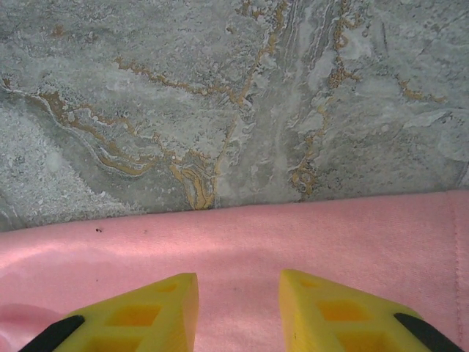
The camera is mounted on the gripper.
Straight-line range from the fingertips to the pink t-shirt at x=234, y=235: 4 centimeters.
